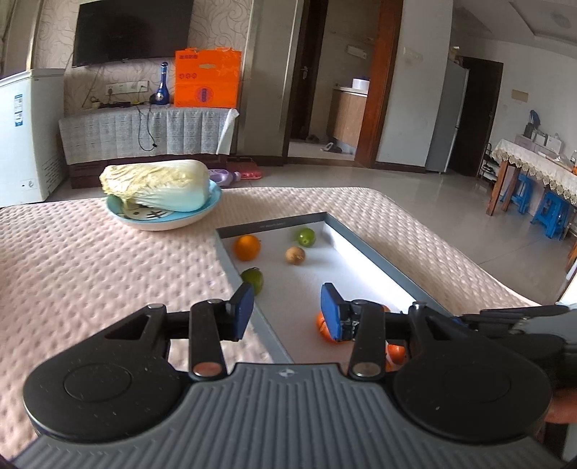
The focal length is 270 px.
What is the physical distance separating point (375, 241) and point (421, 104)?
2.720m

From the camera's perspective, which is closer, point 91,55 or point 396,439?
point 396,439

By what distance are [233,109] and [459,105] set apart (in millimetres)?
2816

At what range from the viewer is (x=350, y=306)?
105 mm

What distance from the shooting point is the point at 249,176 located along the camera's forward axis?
186.3cm

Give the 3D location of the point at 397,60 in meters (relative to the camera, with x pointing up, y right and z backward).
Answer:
(1.600, 1.063, -2.093)

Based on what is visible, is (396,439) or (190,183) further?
(190,183)

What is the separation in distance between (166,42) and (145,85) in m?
0.361

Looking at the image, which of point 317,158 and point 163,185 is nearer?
point 163,185

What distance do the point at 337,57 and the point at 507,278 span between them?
3.173 metres

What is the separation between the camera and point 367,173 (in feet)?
8.368

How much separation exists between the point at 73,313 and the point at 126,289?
7.3 centimetres

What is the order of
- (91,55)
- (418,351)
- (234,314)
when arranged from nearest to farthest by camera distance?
(418,351) < (234,314) < (91,55)

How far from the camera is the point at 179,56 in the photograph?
4.142 feet

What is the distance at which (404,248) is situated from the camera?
42.4 cm

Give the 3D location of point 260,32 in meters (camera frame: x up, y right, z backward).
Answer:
(1.473, -0.206, -1.657)

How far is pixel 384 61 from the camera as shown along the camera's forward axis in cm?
211.4

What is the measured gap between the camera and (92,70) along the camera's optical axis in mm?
1357

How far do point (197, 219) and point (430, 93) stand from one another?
298.4 centimetres

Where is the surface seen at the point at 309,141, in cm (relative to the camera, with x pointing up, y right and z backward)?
(109.1, 28.7, -335.7)

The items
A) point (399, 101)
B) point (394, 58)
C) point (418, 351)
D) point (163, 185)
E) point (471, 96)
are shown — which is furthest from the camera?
point (471, 96)

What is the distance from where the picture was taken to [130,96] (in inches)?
62.42

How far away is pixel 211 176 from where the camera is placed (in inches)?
63.92
